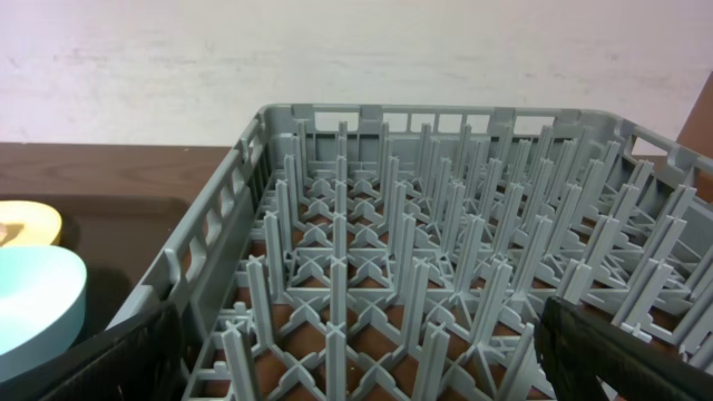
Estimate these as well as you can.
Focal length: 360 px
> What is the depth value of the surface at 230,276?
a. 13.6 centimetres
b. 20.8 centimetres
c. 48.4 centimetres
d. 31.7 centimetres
d
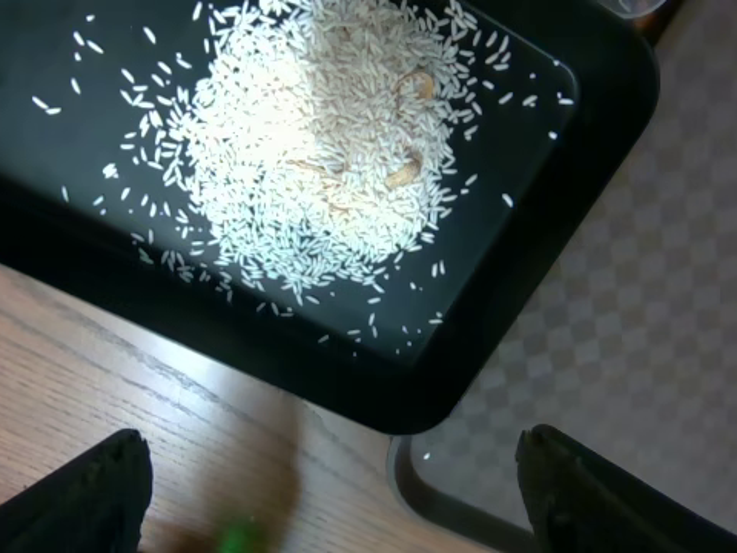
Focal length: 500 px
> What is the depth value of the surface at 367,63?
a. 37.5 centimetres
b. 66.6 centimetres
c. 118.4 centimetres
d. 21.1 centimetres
d
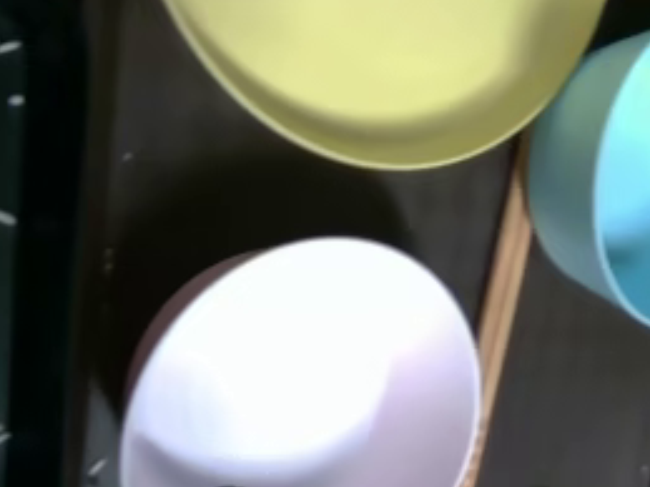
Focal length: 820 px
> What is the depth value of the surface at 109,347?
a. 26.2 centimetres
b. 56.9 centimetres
a
